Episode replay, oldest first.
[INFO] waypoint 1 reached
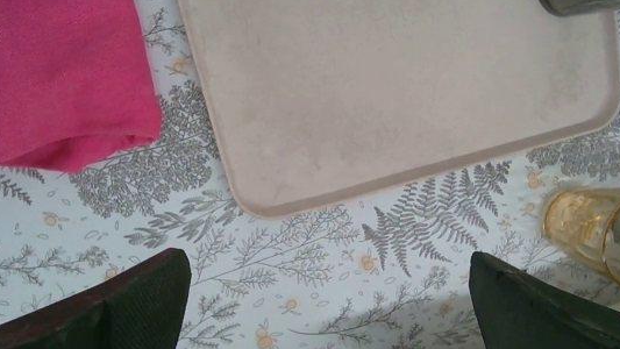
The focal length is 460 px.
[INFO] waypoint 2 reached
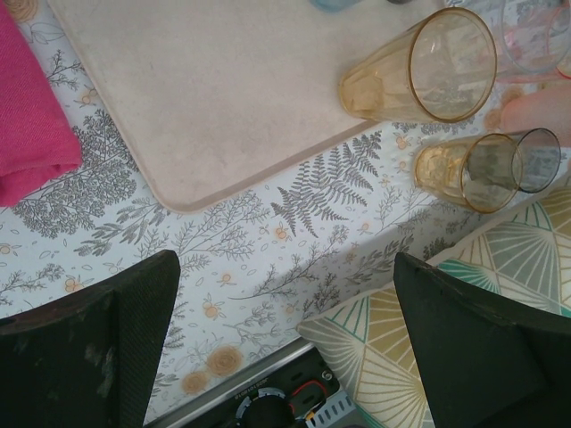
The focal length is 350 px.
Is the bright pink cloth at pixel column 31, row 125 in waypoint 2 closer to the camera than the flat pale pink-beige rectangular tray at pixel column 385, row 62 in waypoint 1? Yes.
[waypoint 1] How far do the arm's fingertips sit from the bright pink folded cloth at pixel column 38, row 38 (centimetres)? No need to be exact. 27 centimeters.
